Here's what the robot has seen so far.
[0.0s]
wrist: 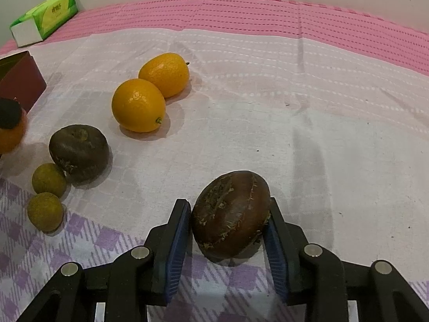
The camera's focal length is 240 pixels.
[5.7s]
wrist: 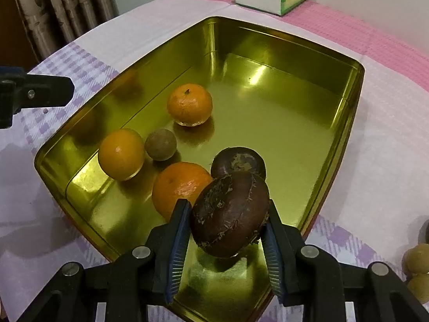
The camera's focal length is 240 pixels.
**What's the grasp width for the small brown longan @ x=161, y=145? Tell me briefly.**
Just about 25 millimeters.

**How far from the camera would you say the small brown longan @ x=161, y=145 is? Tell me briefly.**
Approximately 175 millimeters.

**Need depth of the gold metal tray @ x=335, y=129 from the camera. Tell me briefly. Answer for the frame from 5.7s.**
About 200 millimeters from the camera.

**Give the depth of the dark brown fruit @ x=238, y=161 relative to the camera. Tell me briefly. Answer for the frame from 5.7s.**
Close to 160 millimeters.

